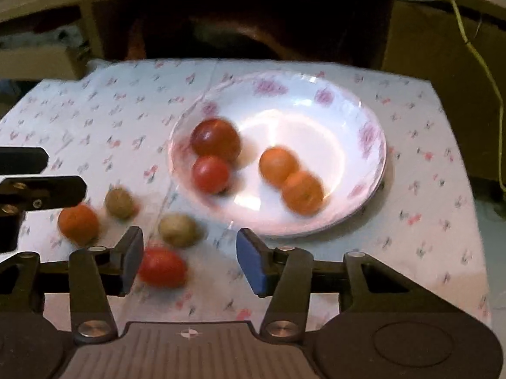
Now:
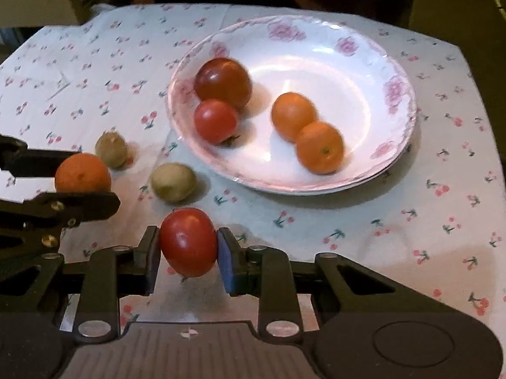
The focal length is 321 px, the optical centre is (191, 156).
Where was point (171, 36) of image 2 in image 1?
[164, 93]
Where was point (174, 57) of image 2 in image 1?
[169, 113]
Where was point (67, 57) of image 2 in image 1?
[68, 113]
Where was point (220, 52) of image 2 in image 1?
[211, 110]
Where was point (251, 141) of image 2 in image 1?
[242, 190]
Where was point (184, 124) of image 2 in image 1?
[183, 178]
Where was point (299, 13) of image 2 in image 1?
[281, 66]
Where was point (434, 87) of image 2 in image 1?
[406, 125]
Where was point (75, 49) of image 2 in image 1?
[75, 105]
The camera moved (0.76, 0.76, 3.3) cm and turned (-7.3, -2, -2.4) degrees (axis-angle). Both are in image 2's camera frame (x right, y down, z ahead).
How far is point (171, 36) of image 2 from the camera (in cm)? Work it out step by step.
Match in image 1: (164, 93)
Lens distortion: too large to triangulate
Depth by eye: about 33.8 cm
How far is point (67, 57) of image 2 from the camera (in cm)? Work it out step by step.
Match in image 1: (68, 113)
Lens distortion: too large to triangulate
Depth by eye: about 35.2 cm
